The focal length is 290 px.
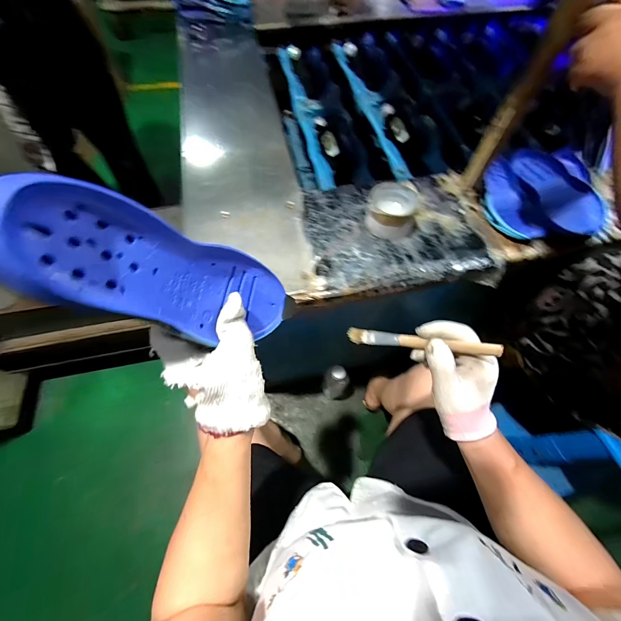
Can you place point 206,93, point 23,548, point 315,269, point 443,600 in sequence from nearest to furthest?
point 443,600
point 315,269
point 206,93
point 23,548

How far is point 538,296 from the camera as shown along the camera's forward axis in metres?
0.53

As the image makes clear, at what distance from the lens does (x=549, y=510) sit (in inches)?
11.08

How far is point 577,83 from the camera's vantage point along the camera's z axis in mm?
339

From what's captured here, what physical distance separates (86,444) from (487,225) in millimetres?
1495

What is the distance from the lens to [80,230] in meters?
0.17

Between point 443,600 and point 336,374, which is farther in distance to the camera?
point 336,374

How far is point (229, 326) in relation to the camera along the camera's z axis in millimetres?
247

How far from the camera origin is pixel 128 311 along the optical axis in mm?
191

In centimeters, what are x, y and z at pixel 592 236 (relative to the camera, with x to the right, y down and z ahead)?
(46.9, -12.3, 48.4)

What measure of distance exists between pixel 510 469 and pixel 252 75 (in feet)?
3.00

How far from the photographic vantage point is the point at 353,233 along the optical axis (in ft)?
1.69

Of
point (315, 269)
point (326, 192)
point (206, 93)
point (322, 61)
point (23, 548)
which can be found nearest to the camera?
point (315, 269)

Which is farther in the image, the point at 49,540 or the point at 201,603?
the point at 49,540

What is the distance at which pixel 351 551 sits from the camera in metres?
0.24

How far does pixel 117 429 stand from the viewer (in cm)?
123.3

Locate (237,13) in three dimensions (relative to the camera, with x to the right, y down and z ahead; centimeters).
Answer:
(-20.0, -81.4, 79.8)

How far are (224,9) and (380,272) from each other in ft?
2.92

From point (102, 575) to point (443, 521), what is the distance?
1.36 m

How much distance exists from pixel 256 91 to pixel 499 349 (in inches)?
30.17

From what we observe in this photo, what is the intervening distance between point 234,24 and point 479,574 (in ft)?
4.00

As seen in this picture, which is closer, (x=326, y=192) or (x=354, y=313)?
(x=326, y=192)

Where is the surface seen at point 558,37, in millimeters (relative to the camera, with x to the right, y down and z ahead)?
(277, -304, 325)
